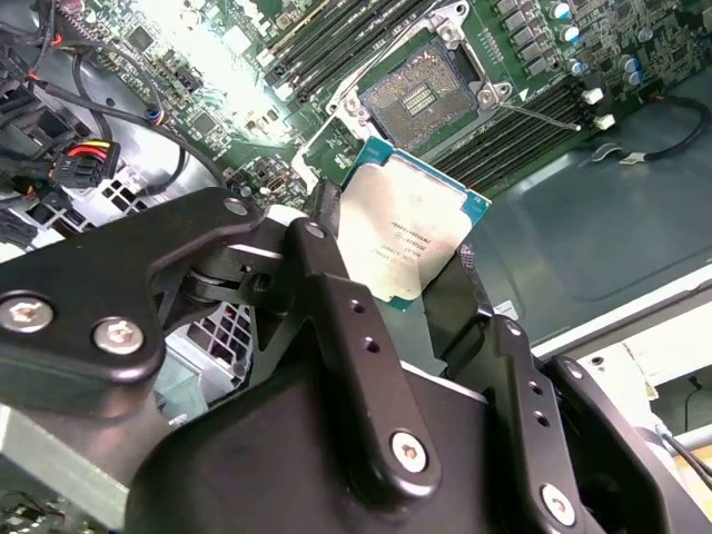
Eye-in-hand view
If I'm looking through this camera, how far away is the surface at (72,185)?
8.7in.
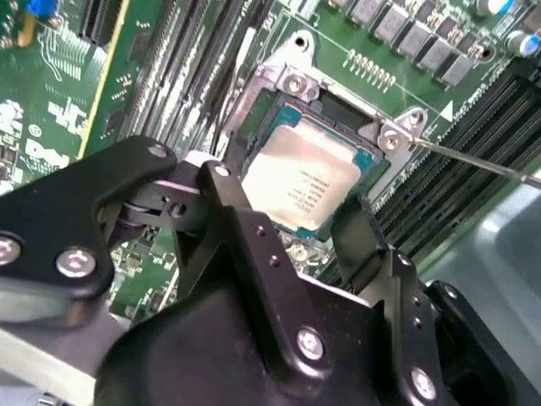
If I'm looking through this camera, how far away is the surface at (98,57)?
5.1in.
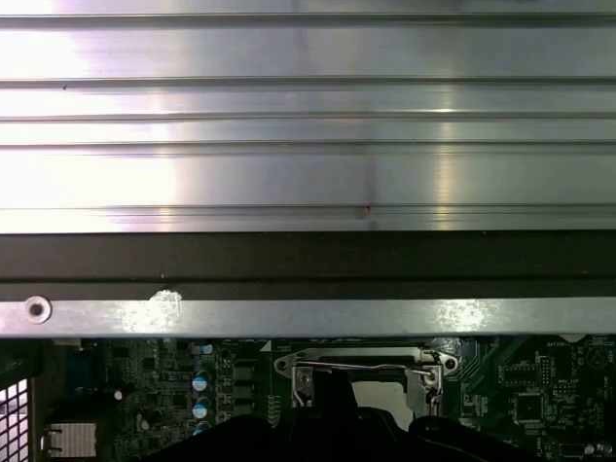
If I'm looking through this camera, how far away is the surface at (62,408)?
7.7in.
